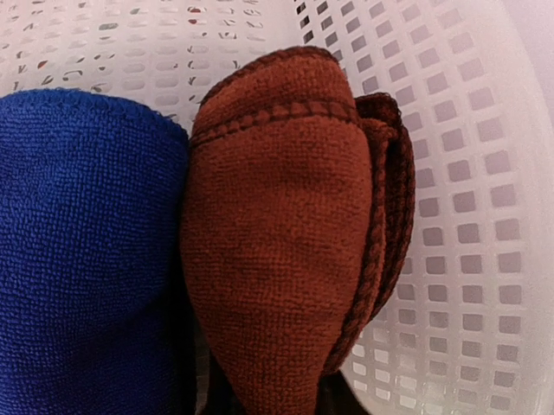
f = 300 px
For alignment with the towel at (95, 315), would you move the gripper left or right? Answer in JSON. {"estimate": "left"}
Using the camera on my hand, how far up or down is the towel at (95, 315) from where I point in millimeters? Roughly is fine. Answer in JSON. Positive means up. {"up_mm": 43}
